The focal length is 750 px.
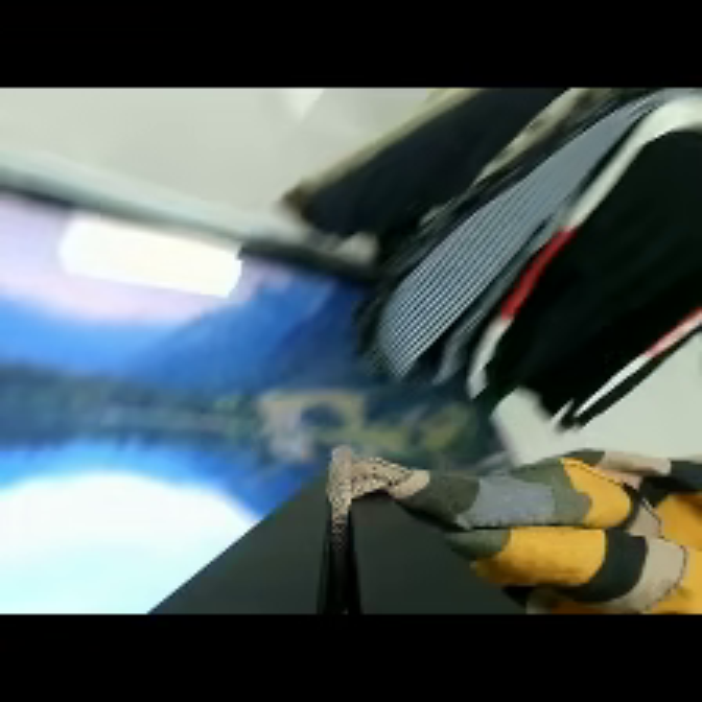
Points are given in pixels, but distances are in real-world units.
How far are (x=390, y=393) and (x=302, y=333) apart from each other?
0.587 feet

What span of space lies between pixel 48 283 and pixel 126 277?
11.5 cm

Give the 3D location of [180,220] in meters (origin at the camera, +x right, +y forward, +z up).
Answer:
(-0.221, 1.122, 0.215)

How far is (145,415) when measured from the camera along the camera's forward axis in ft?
2.93

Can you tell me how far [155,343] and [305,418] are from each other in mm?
241

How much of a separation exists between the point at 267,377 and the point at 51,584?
1.442 feet

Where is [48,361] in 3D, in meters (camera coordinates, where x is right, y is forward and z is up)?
(-0.315, 0.846, 0.003)

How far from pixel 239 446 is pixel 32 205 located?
412 mm

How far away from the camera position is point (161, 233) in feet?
3.60

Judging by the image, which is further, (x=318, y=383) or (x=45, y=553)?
(x=318, y=383)

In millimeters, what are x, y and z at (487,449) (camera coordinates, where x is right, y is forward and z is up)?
(274, 1302, -147)

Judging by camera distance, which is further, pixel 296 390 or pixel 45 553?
pixel 296 390

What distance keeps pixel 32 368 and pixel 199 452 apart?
215 mm

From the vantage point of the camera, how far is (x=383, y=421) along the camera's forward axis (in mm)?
1178

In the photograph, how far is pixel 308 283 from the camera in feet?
4.09

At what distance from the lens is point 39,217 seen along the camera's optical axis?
0.97 meters

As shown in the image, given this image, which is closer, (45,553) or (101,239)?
(45,553)

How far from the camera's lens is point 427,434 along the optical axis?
4.023 feet

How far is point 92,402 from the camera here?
0.85m

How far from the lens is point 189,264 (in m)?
1.09

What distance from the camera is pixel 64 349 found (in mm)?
869
